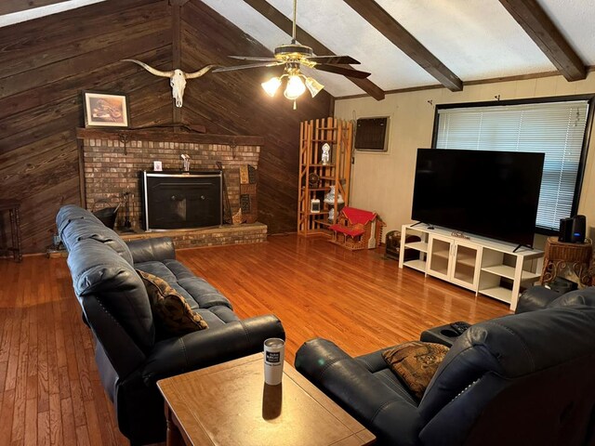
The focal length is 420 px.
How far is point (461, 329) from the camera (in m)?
2.381
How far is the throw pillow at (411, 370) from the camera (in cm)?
189.9
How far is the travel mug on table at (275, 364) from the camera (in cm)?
153.2
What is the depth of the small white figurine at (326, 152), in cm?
675.4
